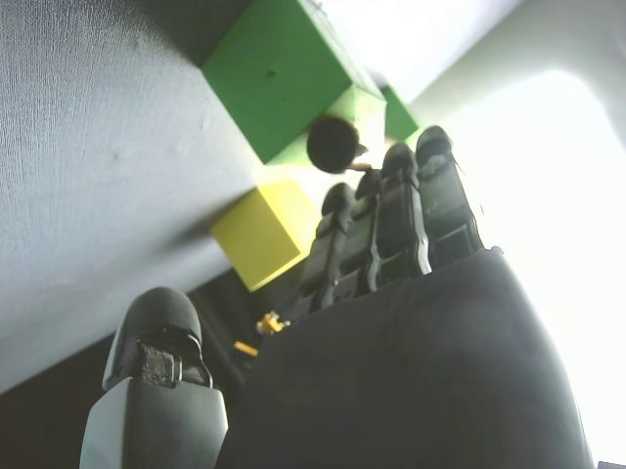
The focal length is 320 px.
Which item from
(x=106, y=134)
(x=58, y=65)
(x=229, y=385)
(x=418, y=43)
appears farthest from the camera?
(x=229, y=385)

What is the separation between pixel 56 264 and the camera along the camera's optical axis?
10.65 inches

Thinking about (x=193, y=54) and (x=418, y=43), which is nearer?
(x=193, y=54)

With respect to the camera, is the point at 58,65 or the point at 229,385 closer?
the point at 58,65

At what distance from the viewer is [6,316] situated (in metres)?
0.296

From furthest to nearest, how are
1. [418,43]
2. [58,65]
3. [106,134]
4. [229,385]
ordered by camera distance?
[229,385], [418,43], [106,134], [58,65]

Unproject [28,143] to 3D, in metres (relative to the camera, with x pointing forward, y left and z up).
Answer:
(0.145, 0.141, 0.049)

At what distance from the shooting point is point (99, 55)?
0.424ft

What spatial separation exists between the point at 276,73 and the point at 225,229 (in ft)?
1.105

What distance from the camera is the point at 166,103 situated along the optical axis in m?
0.180

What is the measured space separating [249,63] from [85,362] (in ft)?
2.720

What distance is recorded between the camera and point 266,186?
1.494 feet

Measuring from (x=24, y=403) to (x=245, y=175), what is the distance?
0.670 meters

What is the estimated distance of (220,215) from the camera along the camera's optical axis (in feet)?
1.470

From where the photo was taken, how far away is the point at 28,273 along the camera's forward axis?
0.253 m

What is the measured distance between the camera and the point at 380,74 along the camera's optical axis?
353 millimetres

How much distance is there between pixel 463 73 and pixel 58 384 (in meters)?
0.980

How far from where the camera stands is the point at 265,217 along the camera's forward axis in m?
0.437

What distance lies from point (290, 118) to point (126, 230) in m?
0.226

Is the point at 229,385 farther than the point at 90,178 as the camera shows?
Yes

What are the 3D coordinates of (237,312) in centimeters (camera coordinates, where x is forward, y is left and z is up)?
(97.5, 29.6, -19.0)

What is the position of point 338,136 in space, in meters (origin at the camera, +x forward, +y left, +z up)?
(0.158, -0.002, 0.056)

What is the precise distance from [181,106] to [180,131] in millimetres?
25
